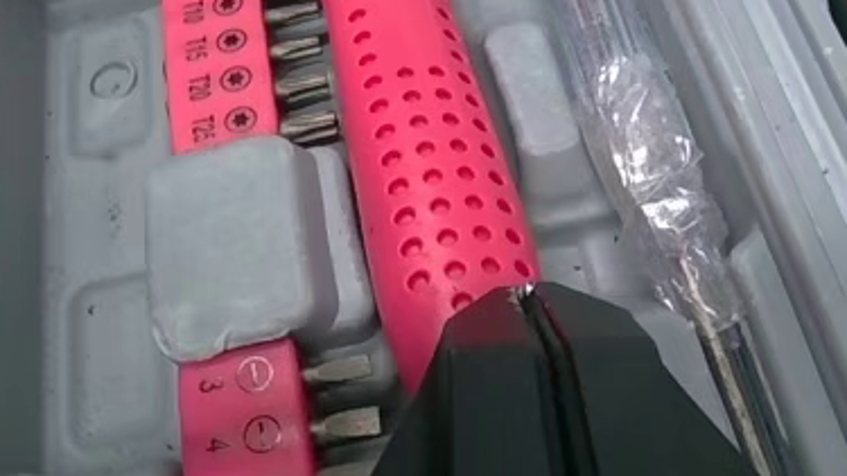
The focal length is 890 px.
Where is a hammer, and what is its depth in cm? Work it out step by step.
Location: (389, 113)
Endpoints: (345, 138), (488, 106)
Size in the image = sqrt((488 - 345)^2 + (138 - 106)^2) = 147 px
Actual size: about 2.1 cm
Depth = focal length * actual size / size in the image = 890 * 2.1 / 147 = 12.7 cm
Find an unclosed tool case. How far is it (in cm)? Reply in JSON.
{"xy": [3, 3], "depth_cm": 15.1}
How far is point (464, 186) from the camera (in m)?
0.121
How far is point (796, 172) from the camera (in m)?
0.120
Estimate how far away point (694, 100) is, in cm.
13.1
